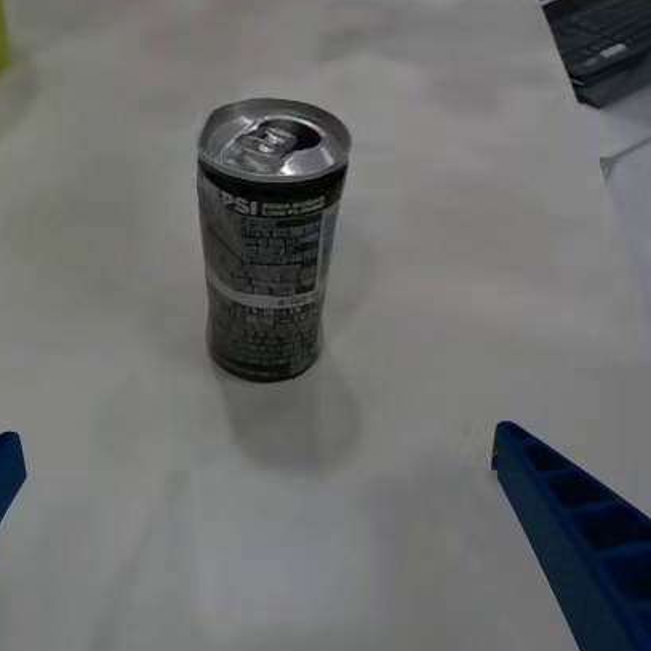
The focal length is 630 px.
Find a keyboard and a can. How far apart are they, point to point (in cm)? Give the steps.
Keyboard: pixel (605, 42), depth ≈ 93.4 cm
Can: pixel (275, 242), depth ≈ 21.0 cm
Difference in the image plane ≈ 60.5 cm
Depth difference = 93.4 − 21.0 = 72.4 cm
Total distance = √(difference in the image plane² + depth difference²) = √(60.5² + 72.4²) = 94.4 cm
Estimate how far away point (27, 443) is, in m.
0.240
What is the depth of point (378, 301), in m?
0.303
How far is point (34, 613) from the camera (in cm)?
19.4
